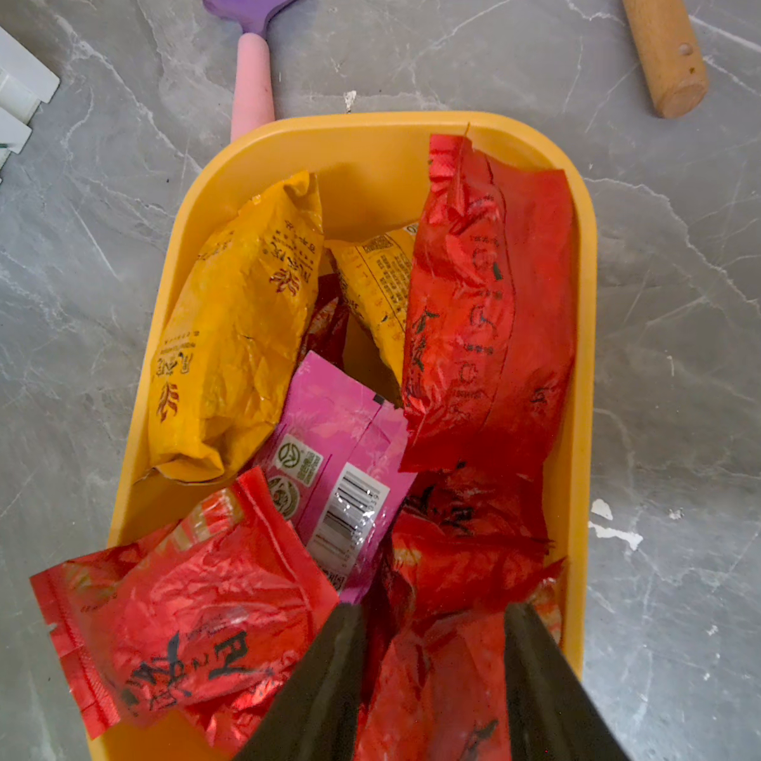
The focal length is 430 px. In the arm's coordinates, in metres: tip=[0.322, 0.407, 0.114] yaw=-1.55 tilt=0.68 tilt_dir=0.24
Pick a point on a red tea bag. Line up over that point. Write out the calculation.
Red tea bag: at (435, 699)
Going straight down, the gripper lands at: (451, 578)
Offset right in the image: about 0.001 m
Offset up in the image: about -0.018 m
Image right, in the arm's axes = (cos(yaw), sin(yaw)) = (cos(-1.55), sin(-1.55)) = (0.021, -1.000)
Image up, in the arm's axes = (-sin(yaw), cos(yaw)) = (1.000, 0.021)
Move = offset right * image right + offset up * image up = 0.001 * (0.021, -1.000) + (-0.018) * (1.000, 0.021) = (-0.018, -0.001) m
Target = tip + move = (0.322, 0.407) + (-0.018, -0.001) = (0.304, 0.406) m
Distance to move = sqrt((-0.018)^2 + (-0.001)^2) = 0.018 m
Lined up before moving (within 0.02 m)? 0.018 < 0.02, so yes
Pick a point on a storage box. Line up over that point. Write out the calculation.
Storage box: at (371, 149)
Going straight down, the gripper lands at: (451, 578)
Offset right in the image: about -0.032 m
Offset up in the image: about 0.153 m
Image right, in the arm's axes = (cos(yaw), sin(yaw)) = (cos(-1.55), sin(-1.55)) = (0.021, -1.000)
Image up, in the arm's axes = (-sin(yaw), cos(yaw)) = (1.000, 0.021)
Move = offset right * image right + offset up * image up = -0.032 * (0.021, -1.000) + 0.153 * (1.000, 0.021) = (0.152, 0.035) m
Target = tip + move = (0.322, 0.407) + (0.152, 0.035) = (0.474, 0.442) m
Distance to move = sqrt(0.152^2 + 0.035^2) = 0.156 m
Lined up before moving (within 0.02 m)? 0.156 >= 0.02, so no
